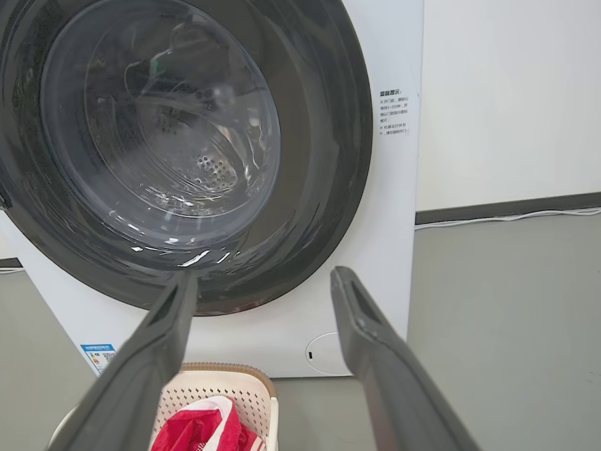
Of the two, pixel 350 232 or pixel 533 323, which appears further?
pixel 533 323

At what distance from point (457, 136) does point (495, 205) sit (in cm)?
21.9

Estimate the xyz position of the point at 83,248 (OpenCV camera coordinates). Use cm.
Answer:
(-29.8, 3.3, 43.1)

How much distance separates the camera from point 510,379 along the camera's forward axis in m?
0.558

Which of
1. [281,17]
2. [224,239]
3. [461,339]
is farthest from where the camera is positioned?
[461,339]

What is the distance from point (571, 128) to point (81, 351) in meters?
1.097

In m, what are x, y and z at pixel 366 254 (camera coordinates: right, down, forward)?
(0.082, 0.036, 0.430)

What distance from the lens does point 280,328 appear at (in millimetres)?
504

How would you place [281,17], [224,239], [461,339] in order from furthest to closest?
[461,339]
[224,239]
[281,17]

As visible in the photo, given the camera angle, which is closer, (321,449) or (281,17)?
(281,17)

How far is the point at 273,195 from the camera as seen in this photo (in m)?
0.370

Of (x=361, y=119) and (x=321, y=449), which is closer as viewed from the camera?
(x=361, y=119)

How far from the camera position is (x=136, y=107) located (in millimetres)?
400

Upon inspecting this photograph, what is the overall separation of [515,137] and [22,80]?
918mm

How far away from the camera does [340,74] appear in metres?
0.298

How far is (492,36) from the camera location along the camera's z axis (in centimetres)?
68.7

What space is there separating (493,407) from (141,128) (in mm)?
639

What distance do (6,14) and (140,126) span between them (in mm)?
172

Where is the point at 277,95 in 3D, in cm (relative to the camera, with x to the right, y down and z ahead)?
(-2.1, -12.2, 31.4)

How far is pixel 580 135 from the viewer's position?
792 millimetres

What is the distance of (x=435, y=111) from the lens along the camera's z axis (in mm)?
765

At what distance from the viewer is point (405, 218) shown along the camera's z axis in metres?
0.402

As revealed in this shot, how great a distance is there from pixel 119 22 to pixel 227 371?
0.460 m
